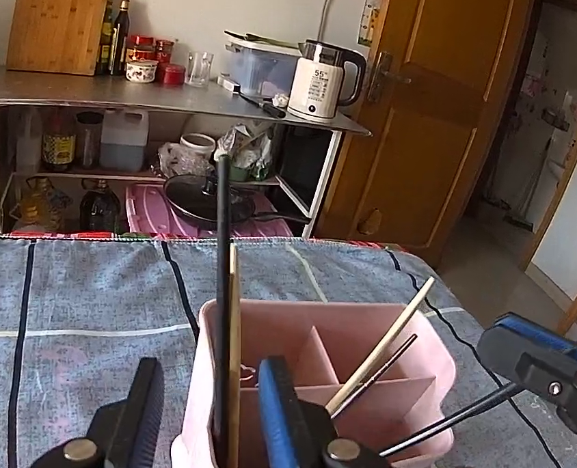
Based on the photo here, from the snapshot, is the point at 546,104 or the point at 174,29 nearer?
the point at 174,29

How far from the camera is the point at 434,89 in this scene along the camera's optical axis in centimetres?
146.7

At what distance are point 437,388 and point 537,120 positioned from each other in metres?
3.86

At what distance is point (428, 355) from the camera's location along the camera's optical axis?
0.816 feet

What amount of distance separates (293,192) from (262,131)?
246 mm

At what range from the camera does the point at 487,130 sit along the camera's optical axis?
1.71 m

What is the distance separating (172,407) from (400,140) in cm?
142.0

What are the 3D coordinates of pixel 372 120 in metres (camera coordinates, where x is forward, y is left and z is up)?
(1.426, -0.303, 0.395)

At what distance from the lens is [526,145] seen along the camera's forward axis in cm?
329.3

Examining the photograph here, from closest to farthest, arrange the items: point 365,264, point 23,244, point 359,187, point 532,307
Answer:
point 23,244 → point 365,264 → point 359,187 → point 532,307

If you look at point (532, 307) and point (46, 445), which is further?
point (532, 307)

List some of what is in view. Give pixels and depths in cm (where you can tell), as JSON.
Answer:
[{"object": "black chopstick", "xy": [223, 270]}, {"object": "pink holder", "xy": [433, 359], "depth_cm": 24.5}, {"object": "pale wooden chopstick", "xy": [233, 332], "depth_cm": 17.8}]

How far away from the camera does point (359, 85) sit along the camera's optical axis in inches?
47.51

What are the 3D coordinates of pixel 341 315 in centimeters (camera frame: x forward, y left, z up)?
(25.3, -3.3, -4.9)

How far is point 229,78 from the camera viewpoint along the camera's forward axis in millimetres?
1398

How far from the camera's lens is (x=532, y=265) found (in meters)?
2.65

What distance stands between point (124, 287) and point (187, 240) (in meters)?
0.12

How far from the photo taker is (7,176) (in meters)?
1.05
